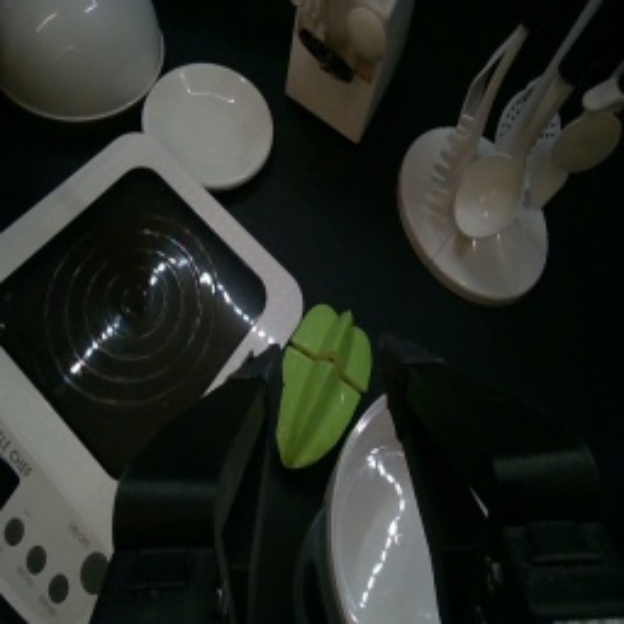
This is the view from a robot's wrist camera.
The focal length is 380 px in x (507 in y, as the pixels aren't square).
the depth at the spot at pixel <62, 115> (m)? 0.320 m
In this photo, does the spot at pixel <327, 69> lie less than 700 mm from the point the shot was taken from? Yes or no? Yes
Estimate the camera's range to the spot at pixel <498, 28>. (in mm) 515 mm
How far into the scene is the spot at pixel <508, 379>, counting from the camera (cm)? 32.4 cm
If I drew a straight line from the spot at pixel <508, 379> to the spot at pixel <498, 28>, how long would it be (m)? 0.392 m
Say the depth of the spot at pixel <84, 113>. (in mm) 324 mm
